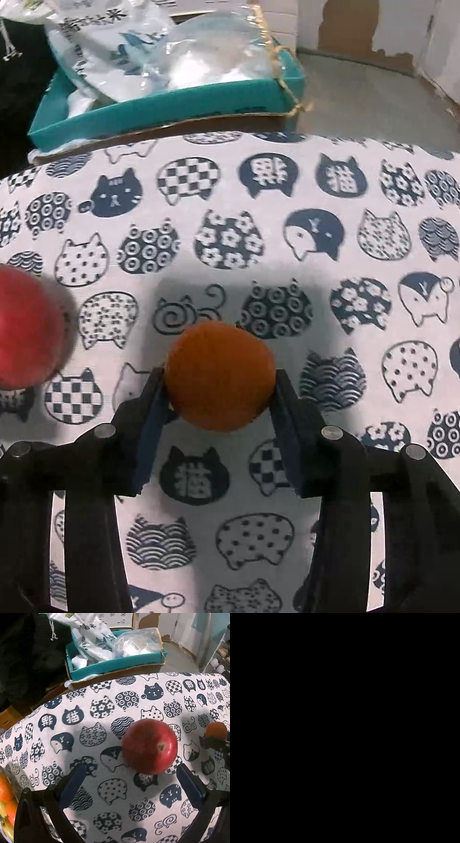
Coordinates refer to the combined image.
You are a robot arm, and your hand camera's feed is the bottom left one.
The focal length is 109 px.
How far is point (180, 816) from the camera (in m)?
0.124
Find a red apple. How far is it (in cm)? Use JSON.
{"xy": [150, 746], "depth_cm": 10.6}
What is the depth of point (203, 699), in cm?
21.5
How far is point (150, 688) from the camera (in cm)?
19.0
